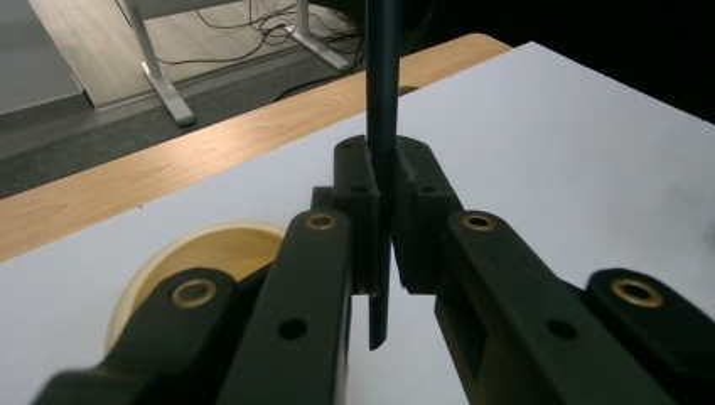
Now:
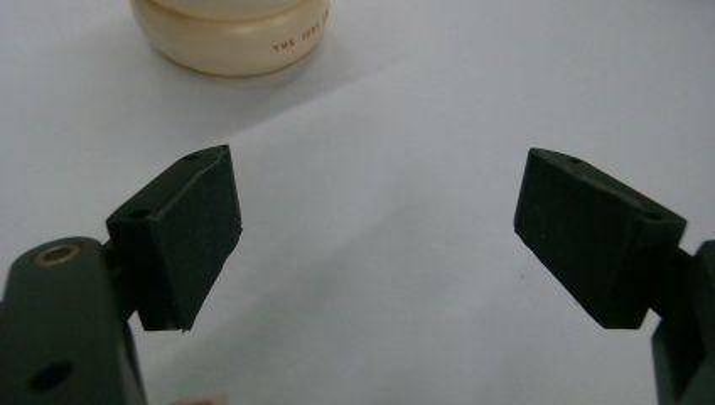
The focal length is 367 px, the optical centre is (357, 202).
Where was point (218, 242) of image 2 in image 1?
on the gripper
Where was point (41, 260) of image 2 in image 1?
on the gripper
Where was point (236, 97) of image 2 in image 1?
out of view
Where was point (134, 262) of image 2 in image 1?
on the gripper
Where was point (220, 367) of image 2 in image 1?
out of view
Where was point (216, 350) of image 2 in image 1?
out of view
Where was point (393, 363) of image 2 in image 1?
out of view
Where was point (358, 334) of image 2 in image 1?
out of view
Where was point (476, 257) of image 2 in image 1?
out of view
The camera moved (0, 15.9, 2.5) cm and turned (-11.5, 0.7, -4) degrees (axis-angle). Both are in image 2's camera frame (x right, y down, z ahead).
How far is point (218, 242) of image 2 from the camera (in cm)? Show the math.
In image 1: it moves with the camera, so can't triangulate
Depth by eye: about 9.0 cm
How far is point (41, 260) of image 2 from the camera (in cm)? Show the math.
In image 1: it moves with the camera, so can't triangulate
Depth by eye: about 6.3 cm
